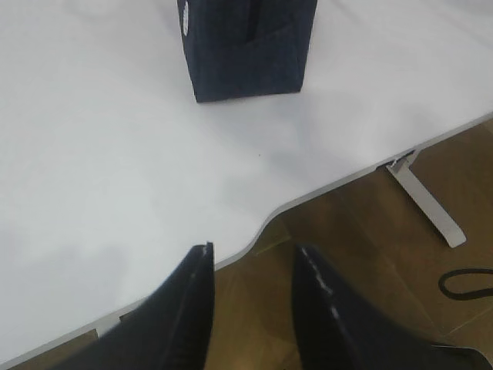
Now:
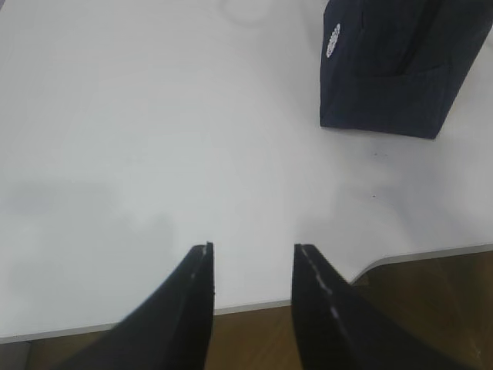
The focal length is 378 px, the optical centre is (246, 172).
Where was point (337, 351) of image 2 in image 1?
on the gripper
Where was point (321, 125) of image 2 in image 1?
[198, 102]
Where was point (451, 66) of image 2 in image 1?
[293, 23]
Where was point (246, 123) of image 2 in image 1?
[123, 118]
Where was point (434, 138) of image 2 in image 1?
[299, 91]
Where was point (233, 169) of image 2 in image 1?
[123, 167]
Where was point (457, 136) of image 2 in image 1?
[317, 84]
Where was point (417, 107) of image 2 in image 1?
[276, 66]
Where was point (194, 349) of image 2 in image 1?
on the gripper
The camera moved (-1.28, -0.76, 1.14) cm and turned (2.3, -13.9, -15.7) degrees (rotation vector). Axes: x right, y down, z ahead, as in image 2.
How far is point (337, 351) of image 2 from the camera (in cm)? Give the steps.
Match in image 1: it moves with the camera, so can't triangulate
Depth by eye ≈ 7.0 cm
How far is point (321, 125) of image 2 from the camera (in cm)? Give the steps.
Match in image 1: (198, 102)
Lens distortion: small
Corrected for the turn = (198, 102) rotated by (-2.3, 13.9, 15.7) degrees = (308, 119)
Parallax in x = 308 − 321 = -13 px
Pixels from centre = 308 − 246 = 62 px
Depth = (focal length × move right − pixels from centre × move ahead) / parallax = (378 × (-1.28) − 62 × 1.14) / (-13) = (-483.84 − 70.68) / (-13) = -554.52 / (-13) = 42.7 cm
